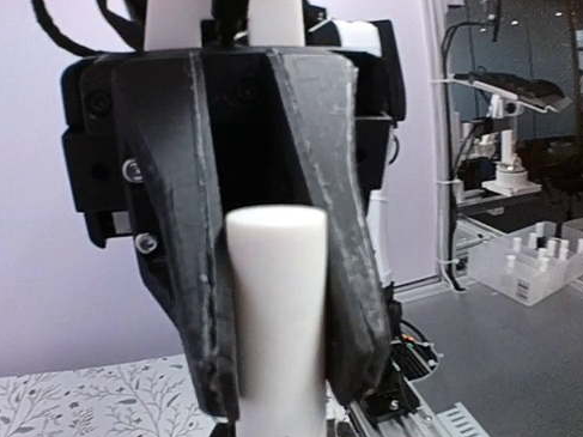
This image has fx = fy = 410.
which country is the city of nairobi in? kenya
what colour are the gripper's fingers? they're black, with some grey scuff marks along the edges.
Which is farther from the spot the photo was taken from, the spot located at (278, 334) or pixel (535, 152)? Tell me briefly. Pixel (535, 152) is further away.
Measure the straight-line distance from pixel (535, 152) to the spot located at (278, 334). Give it in centimeters. Tell me briefly. It's about 452.3 cm.
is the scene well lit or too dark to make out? it's well lit overall, though the top right background is darker.
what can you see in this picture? a black gripper, a white cylinder, a clear bin of small white items, some cables, a leafy patterned surface and background equipment
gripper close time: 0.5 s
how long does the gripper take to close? 0.5 s
